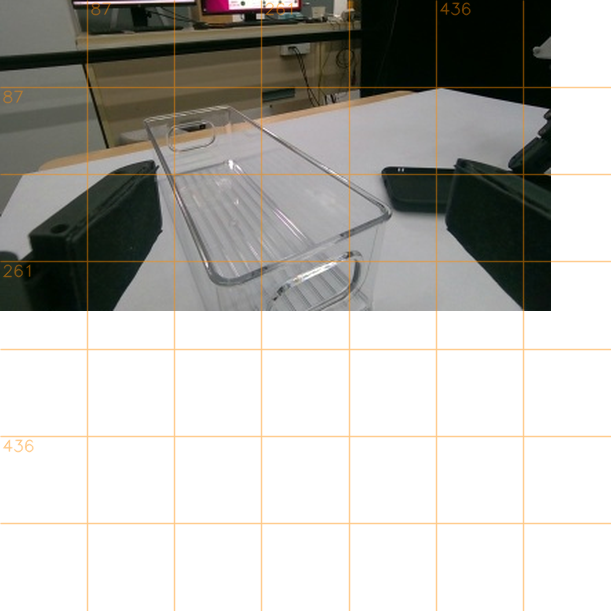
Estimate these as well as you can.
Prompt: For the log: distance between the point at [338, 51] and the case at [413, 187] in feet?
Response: 5.4 feet

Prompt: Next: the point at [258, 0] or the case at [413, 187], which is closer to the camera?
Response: the case at [413, 187]

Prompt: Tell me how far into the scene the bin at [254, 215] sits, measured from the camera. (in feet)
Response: 0.9 feet

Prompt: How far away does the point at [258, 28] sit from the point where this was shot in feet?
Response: 5.1 feet

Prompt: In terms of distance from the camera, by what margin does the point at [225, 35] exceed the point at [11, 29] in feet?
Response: 1.3 feet

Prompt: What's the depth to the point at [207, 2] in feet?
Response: 5.5 feet

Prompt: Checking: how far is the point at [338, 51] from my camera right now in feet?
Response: 5.9 feet

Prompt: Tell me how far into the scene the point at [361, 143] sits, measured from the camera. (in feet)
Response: 1.4 feet

